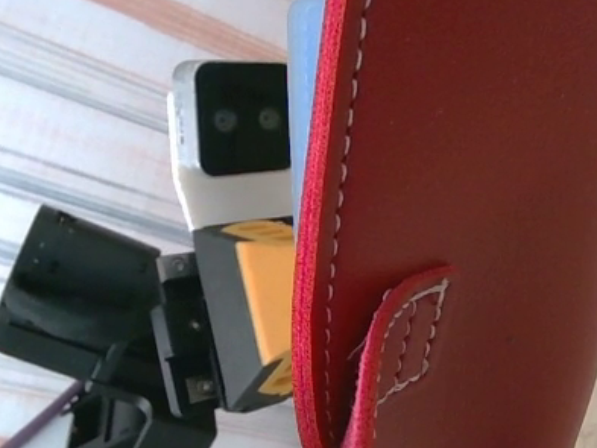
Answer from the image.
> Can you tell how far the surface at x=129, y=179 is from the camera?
69.0 cm or so.
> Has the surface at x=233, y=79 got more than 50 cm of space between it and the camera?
nope
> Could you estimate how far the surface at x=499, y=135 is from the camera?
Its depth is about 9.8 cm.
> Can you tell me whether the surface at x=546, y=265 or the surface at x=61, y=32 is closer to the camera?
It looks like the surface at x=546, y=265 is nearer.
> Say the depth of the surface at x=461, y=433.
11.0 cm or so.
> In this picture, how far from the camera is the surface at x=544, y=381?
12.2 cm, roughly.
